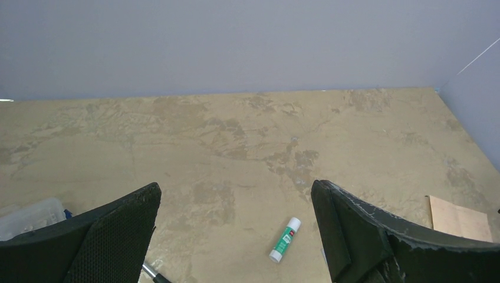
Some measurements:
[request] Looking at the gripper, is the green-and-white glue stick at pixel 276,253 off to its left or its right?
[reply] right
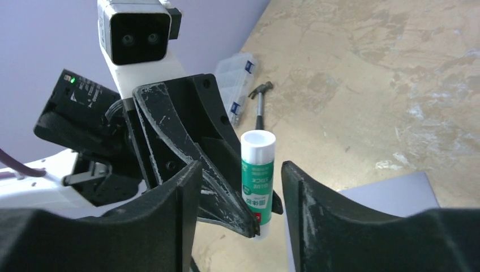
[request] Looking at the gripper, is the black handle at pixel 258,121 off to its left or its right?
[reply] right
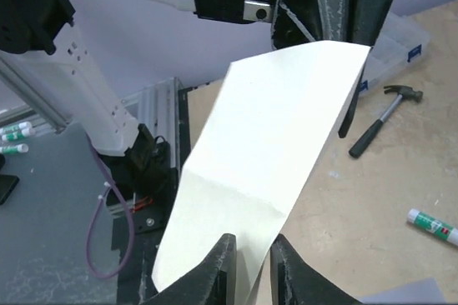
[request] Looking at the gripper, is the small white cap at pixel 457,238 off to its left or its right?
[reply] right
